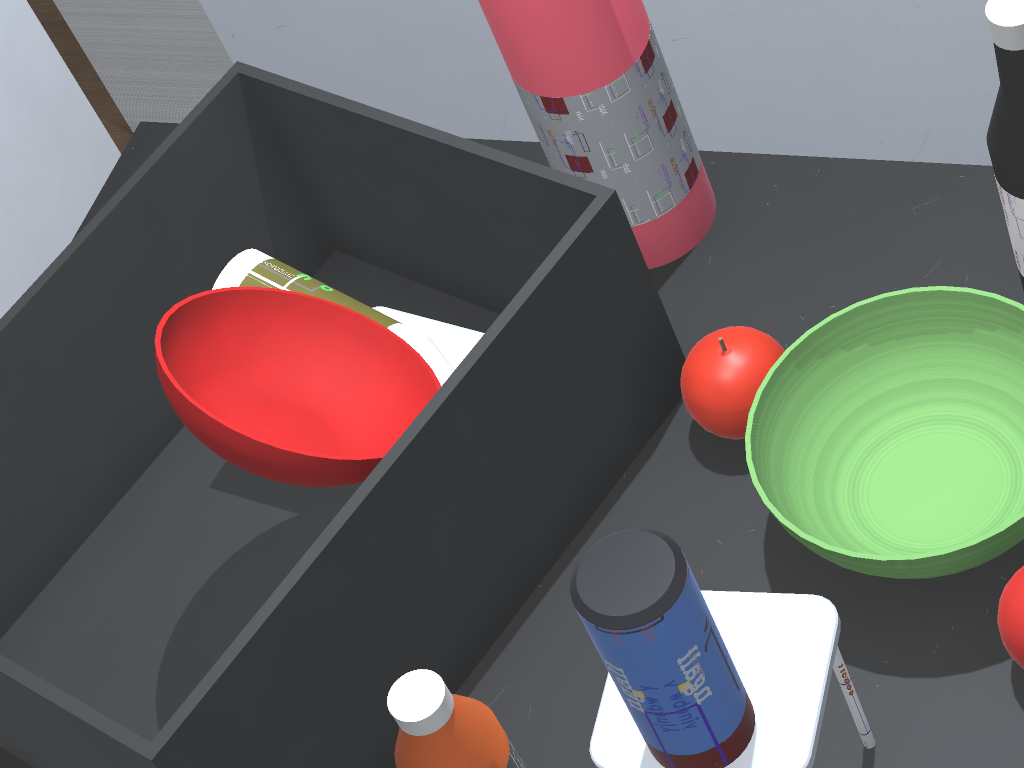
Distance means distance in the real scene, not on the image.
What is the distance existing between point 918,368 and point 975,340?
37mm

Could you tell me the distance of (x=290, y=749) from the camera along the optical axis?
4.303 feet

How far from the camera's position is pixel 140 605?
4.993 feet

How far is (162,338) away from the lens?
136.4cm

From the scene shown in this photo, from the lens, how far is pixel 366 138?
1503 millimetres

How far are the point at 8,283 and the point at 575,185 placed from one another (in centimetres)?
55.4

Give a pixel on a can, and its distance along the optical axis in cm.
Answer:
(663, 649), 109.9 cm

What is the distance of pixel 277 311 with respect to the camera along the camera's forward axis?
1.435 metres

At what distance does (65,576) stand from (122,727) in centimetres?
32.3

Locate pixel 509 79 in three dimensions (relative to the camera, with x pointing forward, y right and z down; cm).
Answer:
(183.6, -0.2, -22.2)

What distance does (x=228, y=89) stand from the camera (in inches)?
60.70

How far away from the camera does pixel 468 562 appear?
138.1cm

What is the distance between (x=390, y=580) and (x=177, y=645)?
216 mm

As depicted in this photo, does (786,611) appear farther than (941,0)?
No

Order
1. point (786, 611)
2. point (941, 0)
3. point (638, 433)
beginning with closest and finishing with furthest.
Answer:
point (786, 611) < point (638, 433) < point (941, 0)

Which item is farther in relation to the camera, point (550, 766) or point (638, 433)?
point (638, 433)

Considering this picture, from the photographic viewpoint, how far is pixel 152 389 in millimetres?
1574

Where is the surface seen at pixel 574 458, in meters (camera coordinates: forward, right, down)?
(1.428, 0.035, 0.042)
